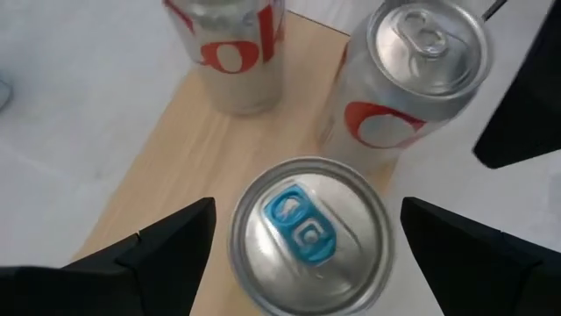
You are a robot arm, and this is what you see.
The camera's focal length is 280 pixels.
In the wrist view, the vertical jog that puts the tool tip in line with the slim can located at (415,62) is 0.053m up.
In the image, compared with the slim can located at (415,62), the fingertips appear lower.
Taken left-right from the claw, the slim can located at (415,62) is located 0.049m right.
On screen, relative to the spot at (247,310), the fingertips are higher.
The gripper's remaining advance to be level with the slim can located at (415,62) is 0.037m.
